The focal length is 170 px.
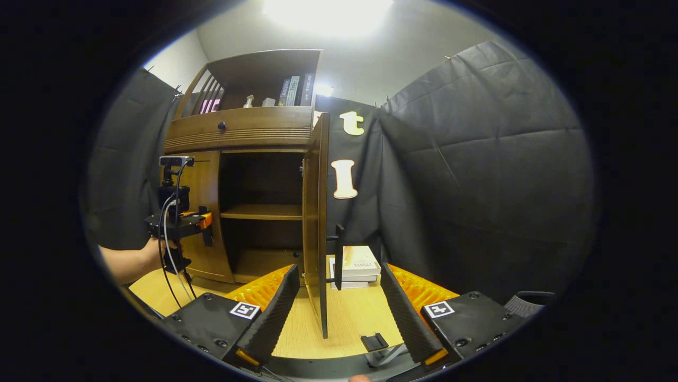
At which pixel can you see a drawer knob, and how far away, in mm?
(221, 125), 386 mm

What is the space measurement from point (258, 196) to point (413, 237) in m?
0.879

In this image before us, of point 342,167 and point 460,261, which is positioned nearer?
point 460,261

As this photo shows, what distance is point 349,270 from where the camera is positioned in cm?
63.2

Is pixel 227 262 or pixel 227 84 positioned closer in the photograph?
pixel 227 262

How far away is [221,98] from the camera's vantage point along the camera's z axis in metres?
0.670

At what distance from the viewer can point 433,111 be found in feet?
2.223

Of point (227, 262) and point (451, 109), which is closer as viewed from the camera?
point (227, 262)

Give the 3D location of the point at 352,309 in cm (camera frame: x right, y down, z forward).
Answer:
(4.5, 47.6, 49.2)

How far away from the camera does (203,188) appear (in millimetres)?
407

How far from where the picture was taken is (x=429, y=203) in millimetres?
766

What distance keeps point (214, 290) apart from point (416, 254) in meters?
1.022

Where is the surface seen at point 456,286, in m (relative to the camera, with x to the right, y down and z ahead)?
(0.526, 0.469, 0.532)

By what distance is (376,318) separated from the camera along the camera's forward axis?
16.98 inches

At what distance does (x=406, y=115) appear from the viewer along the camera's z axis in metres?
0.934

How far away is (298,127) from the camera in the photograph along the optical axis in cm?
46.0

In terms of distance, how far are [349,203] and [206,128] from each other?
3.439 ft

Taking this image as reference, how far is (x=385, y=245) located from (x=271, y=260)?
78.9 centimetres
